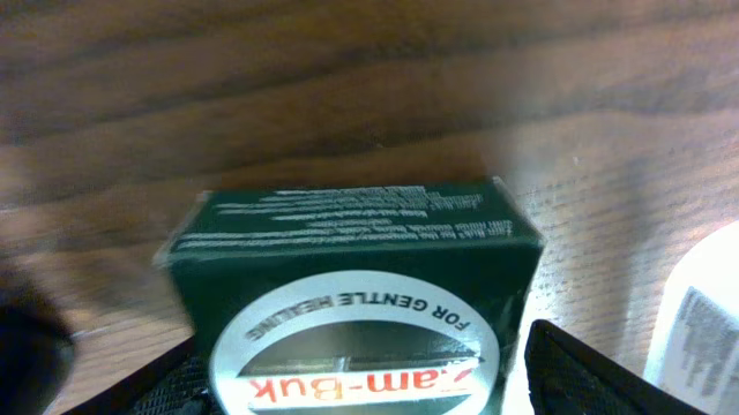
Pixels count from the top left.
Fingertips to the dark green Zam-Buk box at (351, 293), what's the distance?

3.8 cm

